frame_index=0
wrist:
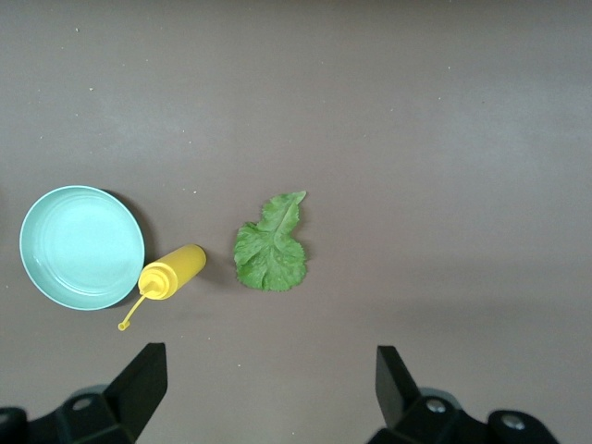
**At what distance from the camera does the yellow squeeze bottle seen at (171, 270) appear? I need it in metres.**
approx. 0.438 m

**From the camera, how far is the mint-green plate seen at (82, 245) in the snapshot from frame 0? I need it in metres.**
approx. 0.574 m

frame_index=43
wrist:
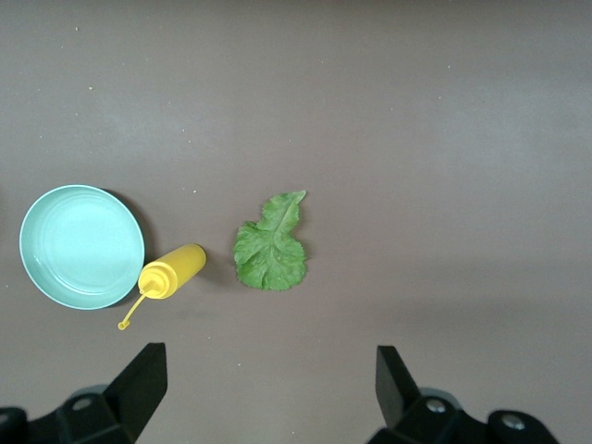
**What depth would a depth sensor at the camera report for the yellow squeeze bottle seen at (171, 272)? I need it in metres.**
approx. 0.437 m

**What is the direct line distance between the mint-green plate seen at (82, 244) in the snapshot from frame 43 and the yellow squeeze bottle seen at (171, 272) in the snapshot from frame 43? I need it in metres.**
approx. 0.239 m

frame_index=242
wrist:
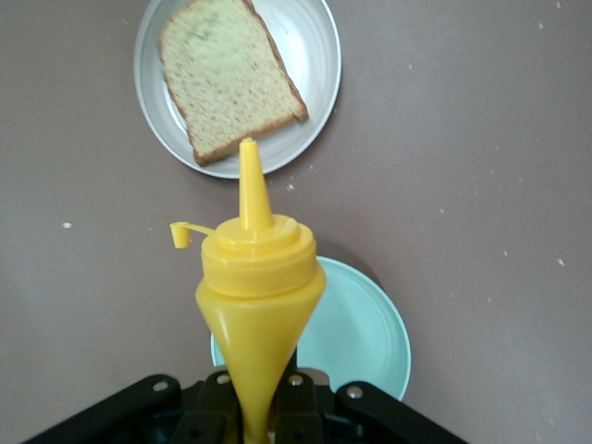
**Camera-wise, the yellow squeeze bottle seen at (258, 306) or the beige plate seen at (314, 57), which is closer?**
the yellow squeeze bottle

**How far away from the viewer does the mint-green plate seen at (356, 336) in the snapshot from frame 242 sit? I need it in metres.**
approx. 0.356 m

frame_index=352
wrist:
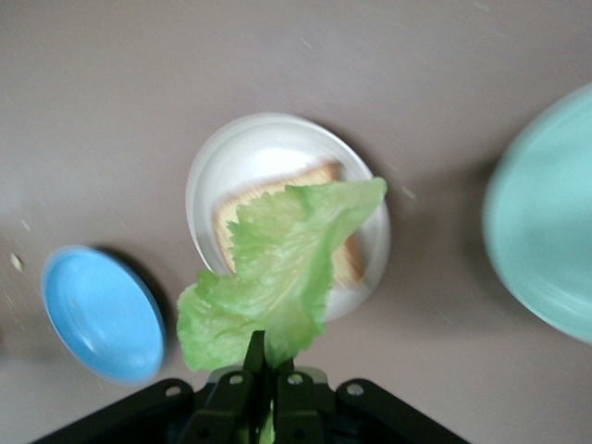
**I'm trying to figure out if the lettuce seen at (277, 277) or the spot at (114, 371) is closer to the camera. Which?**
the lettuce seen at (277, 277)

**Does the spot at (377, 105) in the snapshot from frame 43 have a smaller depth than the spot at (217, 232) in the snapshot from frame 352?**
no

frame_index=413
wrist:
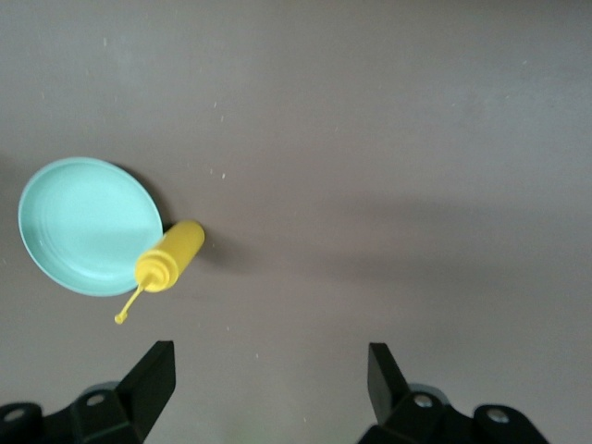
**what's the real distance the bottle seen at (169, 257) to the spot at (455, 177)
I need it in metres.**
approx. 0.394 m

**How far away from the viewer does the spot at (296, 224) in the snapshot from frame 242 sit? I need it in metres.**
approx. 0.113 m

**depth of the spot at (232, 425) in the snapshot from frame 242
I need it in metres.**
approx. 0.092 m

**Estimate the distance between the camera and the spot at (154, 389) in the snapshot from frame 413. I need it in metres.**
approx. 0.130 m

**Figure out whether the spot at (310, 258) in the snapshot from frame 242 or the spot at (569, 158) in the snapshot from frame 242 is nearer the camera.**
the spot at (310, 258) in the snapshot from frame 242

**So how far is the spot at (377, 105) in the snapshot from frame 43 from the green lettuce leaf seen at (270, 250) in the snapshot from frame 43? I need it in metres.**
approx. 0.274 m

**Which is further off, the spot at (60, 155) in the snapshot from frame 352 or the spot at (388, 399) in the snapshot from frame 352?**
the spot at (60, 155) in the snapshot from frame 352

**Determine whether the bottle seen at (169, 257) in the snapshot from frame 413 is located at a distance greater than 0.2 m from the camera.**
yes

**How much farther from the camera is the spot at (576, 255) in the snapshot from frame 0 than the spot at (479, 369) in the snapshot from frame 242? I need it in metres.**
0.210 m

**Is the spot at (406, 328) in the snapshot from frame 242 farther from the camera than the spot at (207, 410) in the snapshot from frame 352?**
yes

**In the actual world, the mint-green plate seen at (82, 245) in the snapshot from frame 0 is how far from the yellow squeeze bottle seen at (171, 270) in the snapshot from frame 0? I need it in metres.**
approx. 0.238 m

